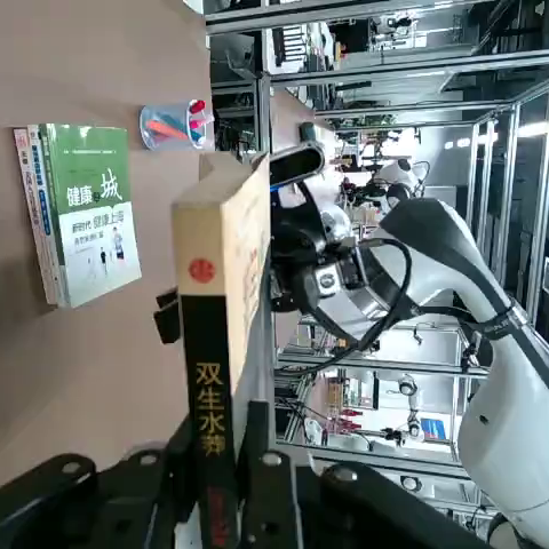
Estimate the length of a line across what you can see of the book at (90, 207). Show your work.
Real size ≈ 23.6 cm
Edges: (81, 126), (100, 295)
Size in pixels = sqrt((100 - 81)^2 + (295 - 126)^2) = 170 px
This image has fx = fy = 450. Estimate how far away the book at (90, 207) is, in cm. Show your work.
Distance from the camera = focal length * real size / size in pixels = 450 * 23.6 / 170 = 62.5 cm
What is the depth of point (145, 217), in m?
0.850
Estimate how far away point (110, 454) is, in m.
0.757
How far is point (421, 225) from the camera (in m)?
0.409
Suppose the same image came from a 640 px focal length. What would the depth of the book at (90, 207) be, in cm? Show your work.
Distance from the camera = focal length * real size / size in pixels = 640 * 23.6 / 170 = 88.8 cm
